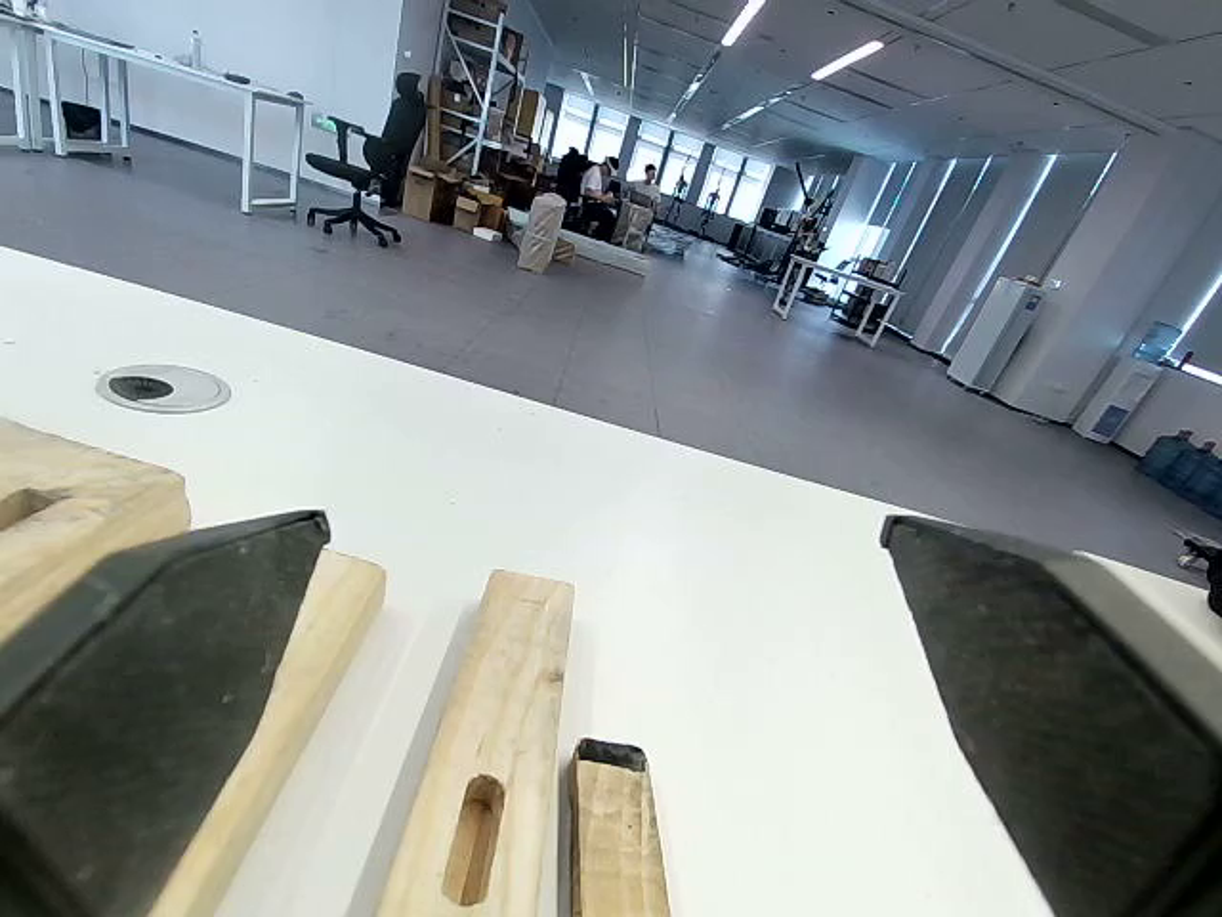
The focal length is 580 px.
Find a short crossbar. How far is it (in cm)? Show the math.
Pixel: (611, 830)
Edge pixels: (568, 828), (658, 826)
Apparent size = sqrt((658 - 568)^2 + (828 - 826)^2) = 90 px
Actual size: about 2.6 cm
Depth = focal length * actual size / apparent size = 580 * 2.6 / 90 = 16.8 cm
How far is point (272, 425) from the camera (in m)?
0.313
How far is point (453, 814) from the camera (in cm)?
14.5
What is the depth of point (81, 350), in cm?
32.3
